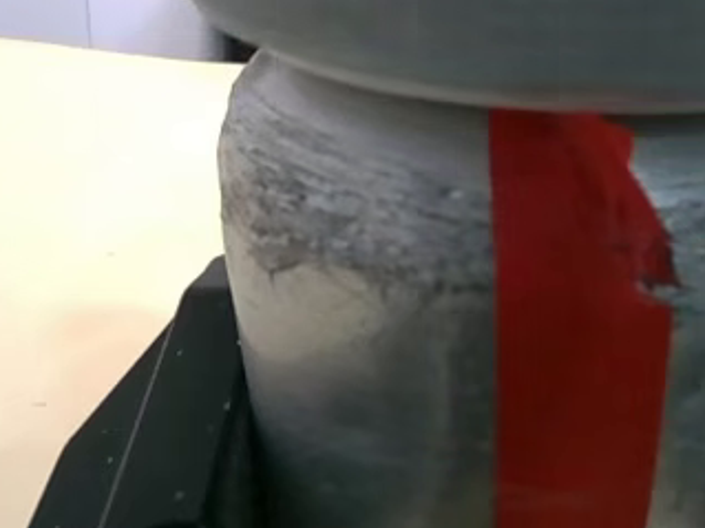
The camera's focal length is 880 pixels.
Depth to point column 350, row 252, please. [mm] Reply in plain English.
Point column 350, row 252 is at a depth of 57 millimeters.

So how far away from us is point column 385, row 297 in this picture, in mm? Reply in plain English.
Point column 385, row 297 lies at roughly 57 millimeters from the camera.

what is distance of point column 487, row 352 to the camera
[mm] Reply in plain English.
The scene depth at point column 487, row 352 is 56 millimeters.

What's the range from the camera to point column 206, row 319, in mm? Reply in plain English.
From the lens, point column 206, row 319 is about 75 millimeters away.

From where this photo was taken, how far away is point column 228, row 509, in mm? Reply in plain English.
The camera sees point column 228, row 509 at a depth of 65 millimeters.

Estimate the distance between the camera and point column 341, row 453. [mm] Reply in plain English.
Measured from the camera, point column 341, row 453 is 62 millimeters away.

Depth estimate for point column 228, row 237, please. [mm] Reply in plain English.
Looking through the camera, point column 228, row 237 is about 65 millimeters away.

